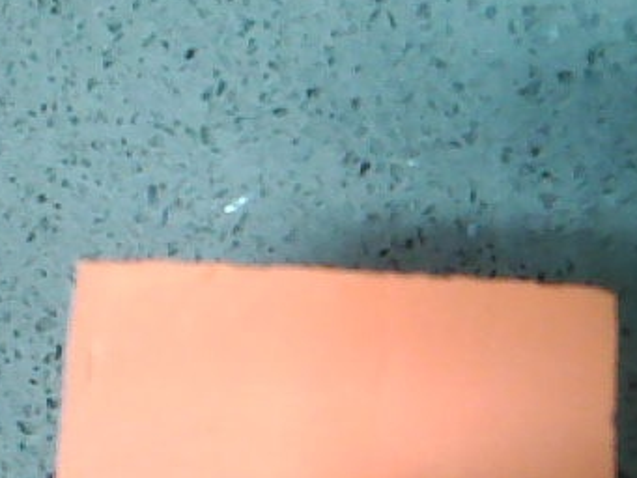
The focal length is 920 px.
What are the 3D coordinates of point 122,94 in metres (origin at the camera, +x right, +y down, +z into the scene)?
(-0.039, -0.029, 0.186)

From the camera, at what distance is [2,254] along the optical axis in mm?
183

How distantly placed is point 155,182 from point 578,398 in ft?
0.36

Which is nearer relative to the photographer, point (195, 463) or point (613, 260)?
point (195, 463)

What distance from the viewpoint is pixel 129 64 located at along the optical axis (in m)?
0.19

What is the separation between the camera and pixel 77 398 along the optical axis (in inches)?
3.51

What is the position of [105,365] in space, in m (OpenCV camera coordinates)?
(-0.021, 0.012, 0.090)

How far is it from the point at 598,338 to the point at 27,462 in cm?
12.1

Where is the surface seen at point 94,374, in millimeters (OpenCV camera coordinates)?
(-22, 13, 90)

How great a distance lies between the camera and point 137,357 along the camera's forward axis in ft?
0.29

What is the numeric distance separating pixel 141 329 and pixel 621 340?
3.87 inches

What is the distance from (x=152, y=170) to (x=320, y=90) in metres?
0.04

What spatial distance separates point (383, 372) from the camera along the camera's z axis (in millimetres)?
88

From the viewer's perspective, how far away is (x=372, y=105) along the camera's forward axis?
175 millimetres

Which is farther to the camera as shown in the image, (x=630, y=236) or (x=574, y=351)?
(x=630, y=236)

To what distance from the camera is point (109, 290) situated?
92 mm

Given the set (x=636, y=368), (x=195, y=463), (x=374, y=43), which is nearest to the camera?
(x=195, y=463)

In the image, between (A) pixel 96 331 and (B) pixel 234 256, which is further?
(B) pixel 234 256

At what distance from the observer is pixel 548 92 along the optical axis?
17.0cm

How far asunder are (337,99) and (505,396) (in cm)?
9.9

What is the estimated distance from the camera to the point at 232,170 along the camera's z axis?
0.18m

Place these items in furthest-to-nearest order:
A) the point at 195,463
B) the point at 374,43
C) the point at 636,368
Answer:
the point at 374,43, the point at 636,368, the point at 195,463
